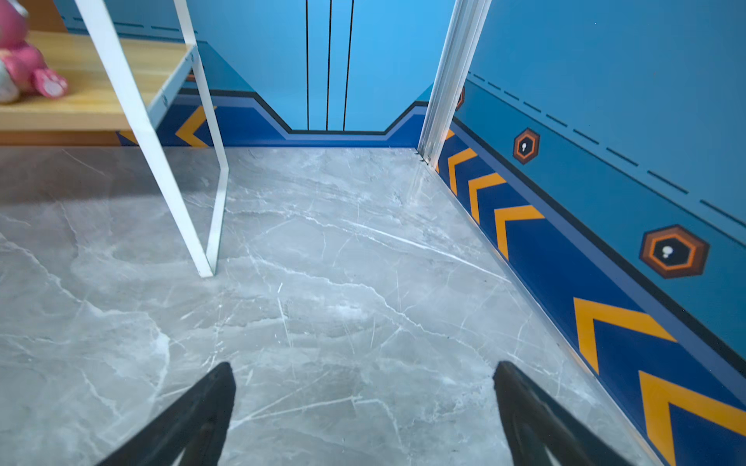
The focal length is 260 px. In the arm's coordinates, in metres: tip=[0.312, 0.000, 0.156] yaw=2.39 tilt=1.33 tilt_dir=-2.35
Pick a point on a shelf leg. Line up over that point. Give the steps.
Shelf leg: at (162, 162)
Where the gripper would land: (339, 460)
Offset right in the picture ≈ -0.140 m
Offset up in the picture ≈ 0.128 m
Picture right, in the arm's axes = (cos(yaw), sin(yaw)) = (cos(2.39), sin(2.39)) = (-0.731, 0.683)
Picture up, in the arm's axes = (-sin(yaw), cos(yaw)) = (-0.683, -0.731)
Move = offset right * picture right + offset up * picture up = -0.140 * (-0.731, 0.683) + 0.128 * (-0.683, -0.731) = (0.015, -0.189) m
Goal = tip + move = (0.312, 0.000) + (0.015, -0.189) = (0.327, -0.189) m
Distance to move = sqrt(0.015^2 + (-0.189)^2) = 0.190 m
Lined up before the move (within 0.02 m)? 0.190 >= 0.02, so no
